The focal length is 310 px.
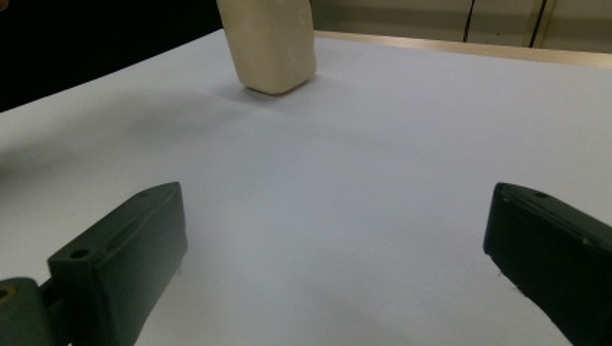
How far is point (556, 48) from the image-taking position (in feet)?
3.853

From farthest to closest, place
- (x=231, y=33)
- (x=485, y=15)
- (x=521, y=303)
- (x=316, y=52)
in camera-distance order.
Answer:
(x=485, y=15) → (x=316, y=52) → (x=231, y=33) → (x=521, y=303)

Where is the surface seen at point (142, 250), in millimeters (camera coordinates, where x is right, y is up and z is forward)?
(-36, -17, 68)

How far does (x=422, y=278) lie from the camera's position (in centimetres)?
17.1

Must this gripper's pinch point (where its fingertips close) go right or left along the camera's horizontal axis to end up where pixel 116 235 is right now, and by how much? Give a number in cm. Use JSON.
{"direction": "left", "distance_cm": 4.7}

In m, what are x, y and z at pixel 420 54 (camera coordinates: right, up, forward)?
(0.154, 0.158, 0.416)

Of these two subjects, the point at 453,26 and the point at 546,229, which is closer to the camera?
the point at 546,229

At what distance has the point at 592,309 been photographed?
0.201ft

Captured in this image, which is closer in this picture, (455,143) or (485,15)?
(455,143)

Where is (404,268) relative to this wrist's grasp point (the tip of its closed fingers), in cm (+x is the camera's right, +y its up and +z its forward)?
(4.7, -4.8, 6.5)

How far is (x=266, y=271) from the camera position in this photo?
18.9cm

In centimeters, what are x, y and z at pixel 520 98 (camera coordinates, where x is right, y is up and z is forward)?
(20.5, 7.0, 29.7)

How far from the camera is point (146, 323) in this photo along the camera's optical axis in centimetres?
17.4

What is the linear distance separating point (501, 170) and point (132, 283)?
242mm

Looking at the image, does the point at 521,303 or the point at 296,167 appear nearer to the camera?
the point at 521,303

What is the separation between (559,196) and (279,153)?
20.8 cm

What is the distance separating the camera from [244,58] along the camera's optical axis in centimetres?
36.2

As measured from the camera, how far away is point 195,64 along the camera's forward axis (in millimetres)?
521

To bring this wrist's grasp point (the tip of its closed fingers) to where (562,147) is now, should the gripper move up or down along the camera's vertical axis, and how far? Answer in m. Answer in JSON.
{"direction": "up", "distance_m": 0.025}

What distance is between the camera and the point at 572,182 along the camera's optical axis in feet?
0.683

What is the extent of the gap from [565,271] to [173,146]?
321mm

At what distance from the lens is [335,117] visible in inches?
12.55

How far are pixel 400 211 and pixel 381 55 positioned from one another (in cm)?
29.0

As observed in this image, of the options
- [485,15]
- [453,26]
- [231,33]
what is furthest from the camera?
[453,26]

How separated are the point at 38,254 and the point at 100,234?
0.230 metres

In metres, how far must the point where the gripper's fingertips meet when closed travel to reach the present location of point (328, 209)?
0.111

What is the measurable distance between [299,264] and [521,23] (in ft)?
4.715
